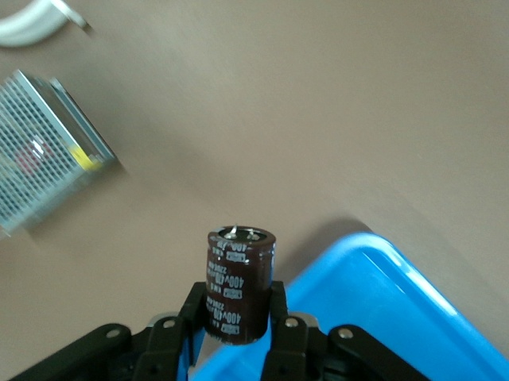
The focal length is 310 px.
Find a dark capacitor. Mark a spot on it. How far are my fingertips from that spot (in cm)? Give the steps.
Where the fingertips would meet: at (237, 310), depth: about 16.4 cm
Dark capacitor: at (240, 281), depth: about 12.8 cm
Ahead = object depth - fingertip depth = 12.8 - 16.4 = -3.6 cm
Right of the fingertips: about 0.3 cm
Down from the fingertips: about -2.6 cm
Total distance = sqrt(ahead^2 + right^2 + down^2) = sqrt((-3.6)^2 + 0.3^2 + (-2.6)^2) = 4.5 cm
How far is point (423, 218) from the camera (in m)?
0.303
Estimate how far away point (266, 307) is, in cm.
13.9
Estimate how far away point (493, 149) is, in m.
0.292
